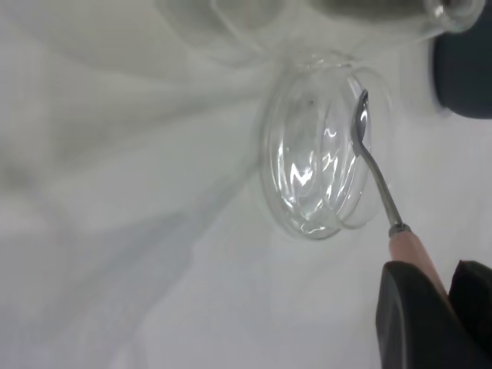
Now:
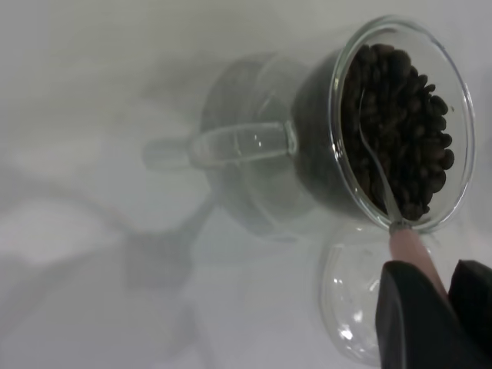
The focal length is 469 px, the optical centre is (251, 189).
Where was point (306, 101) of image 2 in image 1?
out of view
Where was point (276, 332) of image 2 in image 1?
[206, 190]
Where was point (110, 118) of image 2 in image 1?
out of view
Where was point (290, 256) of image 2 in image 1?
[228, 91]
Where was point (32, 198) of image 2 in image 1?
out of view
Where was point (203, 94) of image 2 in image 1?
out of view
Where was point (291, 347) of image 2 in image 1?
[223, 211]
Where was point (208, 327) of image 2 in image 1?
[118, 173]
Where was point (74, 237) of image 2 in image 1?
out of view
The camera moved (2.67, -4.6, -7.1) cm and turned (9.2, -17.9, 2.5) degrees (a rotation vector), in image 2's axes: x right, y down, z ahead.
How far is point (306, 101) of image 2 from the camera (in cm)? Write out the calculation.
Match in image 1: out of view, so can't triangulate
Depth ≈ 18.9 cm
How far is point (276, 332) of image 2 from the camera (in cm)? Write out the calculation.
Match in image 1: (206, 190)
Lens distortion: small
Without the rotation = (206, 190) rotated by (-9.2, 17.9, -2.5) degrees = (357, 266)
Disparity in x = 357 − 276 = 81 px
Pixels from centre = 357 − 251 = 106 px
Depth = (focal length × move right − pixels from centre × move ahead) / disparity = (469 × 2.67 − 106 × (-7.1)) / 81 = (1252.23 − (-752.6)) / 81 = 2004.83 / 81 = 24.8 cm
